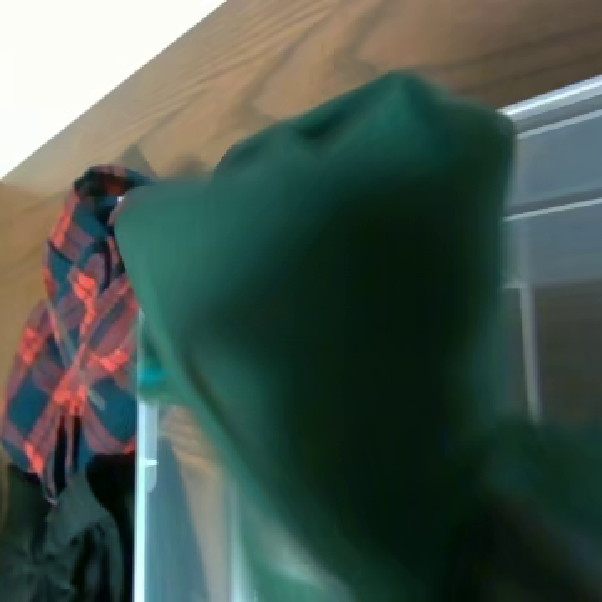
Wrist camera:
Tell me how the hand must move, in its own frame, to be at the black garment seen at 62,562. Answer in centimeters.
12.0 cm left, 27.3 cm down and 21.0 cm forward
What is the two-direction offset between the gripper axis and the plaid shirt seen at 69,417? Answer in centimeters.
12.2 cm left and 18.9 cm down
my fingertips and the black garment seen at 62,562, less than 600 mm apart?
Yes
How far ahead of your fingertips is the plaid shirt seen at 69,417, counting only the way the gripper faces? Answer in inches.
10.8 in
